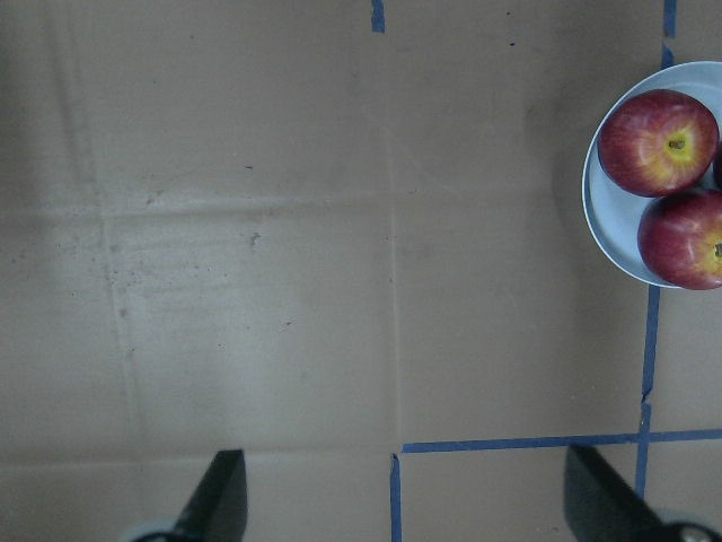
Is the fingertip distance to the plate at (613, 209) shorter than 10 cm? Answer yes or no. no
